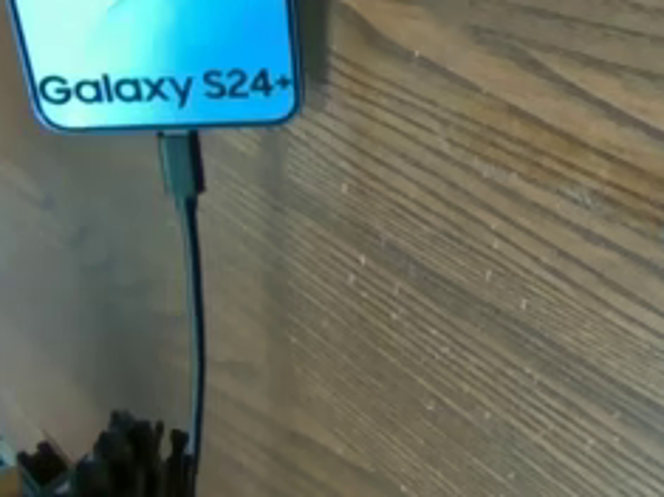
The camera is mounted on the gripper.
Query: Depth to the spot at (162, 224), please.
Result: approximately 391 mm
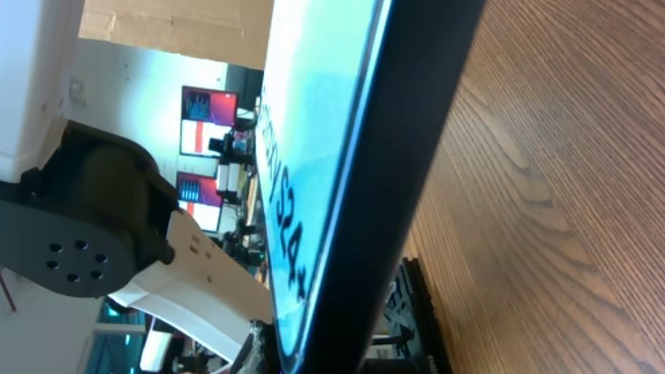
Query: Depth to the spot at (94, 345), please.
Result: approximately 4566 mm
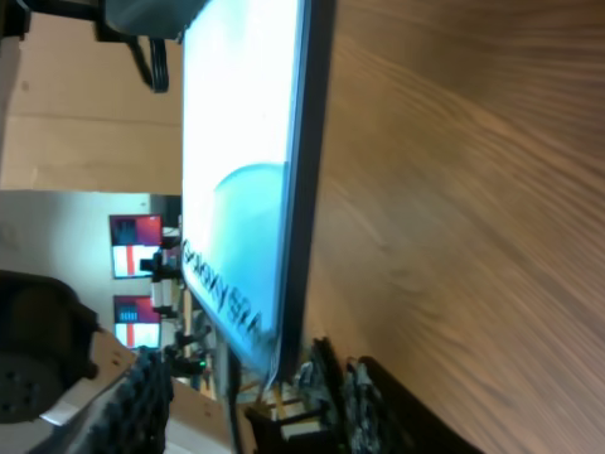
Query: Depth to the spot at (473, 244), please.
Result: approximately 320 mm
